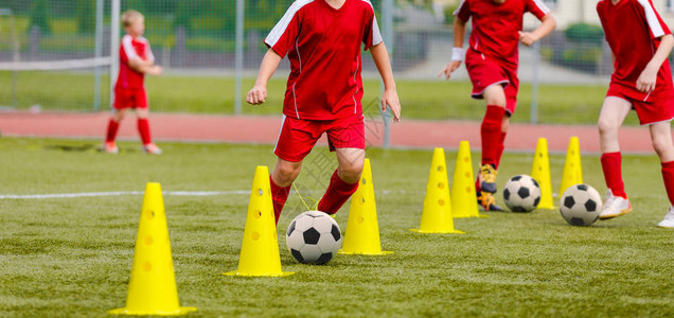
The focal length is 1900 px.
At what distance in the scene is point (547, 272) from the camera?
944cm

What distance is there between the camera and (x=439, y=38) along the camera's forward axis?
3581 cm

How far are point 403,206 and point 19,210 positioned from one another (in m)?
3.32

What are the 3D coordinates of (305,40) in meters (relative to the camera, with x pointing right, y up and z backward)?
(-0.17, 0.64, -10.34)

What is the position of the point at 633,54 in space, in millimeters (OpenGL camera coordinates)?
(2103, 741, -13484)

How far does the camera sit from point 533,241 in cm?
1172

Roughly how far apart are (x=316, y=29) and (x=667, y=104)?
3.95 m

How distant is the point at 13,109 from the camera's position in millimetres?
41281

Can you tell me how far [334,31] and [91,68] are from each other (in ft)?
111

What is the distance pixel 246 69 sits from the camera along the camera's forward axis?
152ft

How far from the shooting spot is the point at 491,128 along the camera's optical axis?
15.1 m

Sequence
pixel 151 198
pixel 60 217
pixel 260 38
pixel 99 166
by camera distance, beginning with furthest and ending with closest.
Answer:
pixel 260 38, pixel 99 166, pixel 60 217, pixel 151 198

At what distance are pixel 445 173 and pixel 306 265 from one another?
9.87 feet

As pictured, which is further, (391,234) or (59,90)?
(59,90)

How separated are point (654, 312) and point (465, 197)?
651 cm

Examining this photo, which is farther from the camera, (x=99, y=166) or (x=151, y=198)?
(x=99, y=166)

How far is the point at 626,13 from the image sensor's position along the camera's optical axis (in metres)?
13.4

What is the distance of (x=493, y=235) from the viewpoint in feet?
39.9

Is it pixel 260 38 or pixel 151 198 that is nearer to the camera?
pixel 151 198

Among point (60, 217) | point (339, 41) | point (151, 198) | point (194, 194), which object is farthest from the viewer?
point (194, 194)

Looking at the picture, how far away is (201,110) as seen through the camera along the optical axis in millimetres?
44000

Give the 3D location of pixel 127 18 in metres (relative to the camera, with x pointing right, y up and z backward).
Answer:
(-2.77, 1.86, -25.16)

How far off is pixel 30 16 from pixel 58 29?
3.50 m
